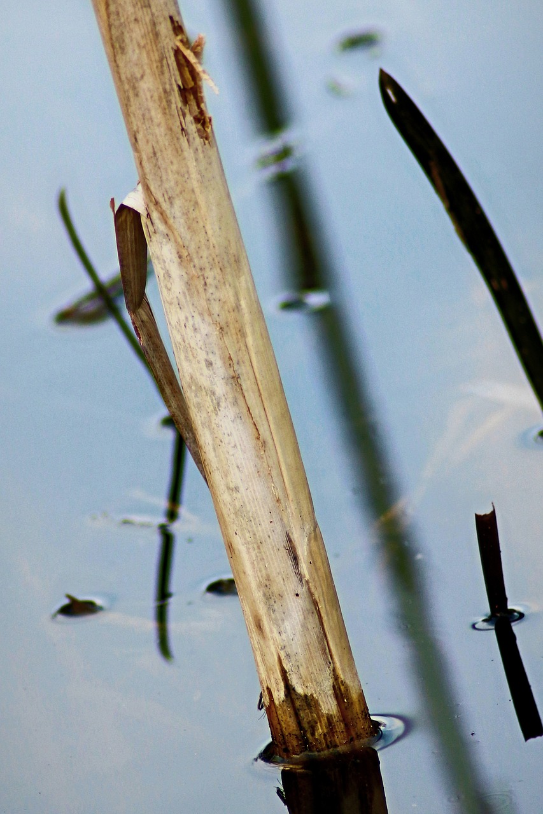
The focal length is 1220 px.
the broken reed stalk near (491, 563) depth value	17.5 cm
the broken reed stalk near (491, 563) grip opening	0.3 cm
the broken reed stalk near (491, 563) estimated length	1.6 cm
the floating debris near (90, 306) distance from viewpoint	26.0 cm
